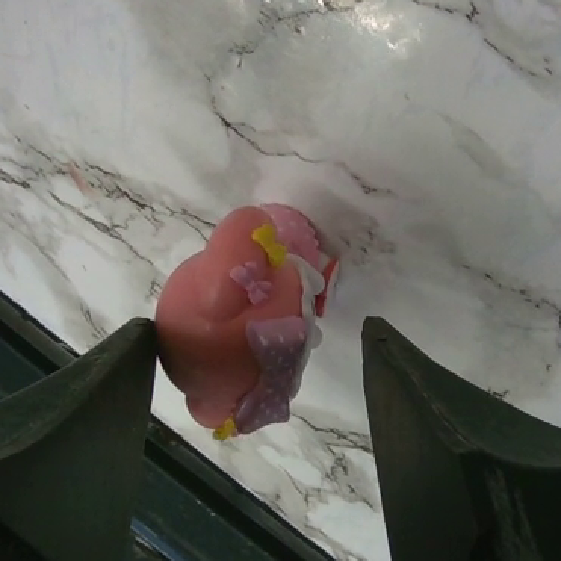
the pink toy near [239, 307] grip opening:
4 cm
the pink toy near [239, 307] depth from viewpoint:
13 cm
